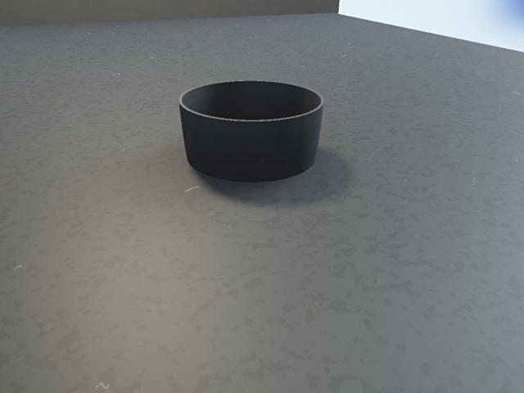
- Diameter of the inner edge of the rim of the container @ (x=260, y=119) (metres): 0.09
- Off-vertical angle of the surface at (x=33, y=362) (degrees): 90
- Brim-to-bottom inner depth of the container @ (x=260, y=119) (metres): 0.04
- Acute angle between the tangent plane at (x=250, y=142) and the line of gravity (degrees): 3
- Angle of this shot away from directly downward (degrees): 62
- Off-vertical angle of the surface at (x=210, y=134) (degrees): 3
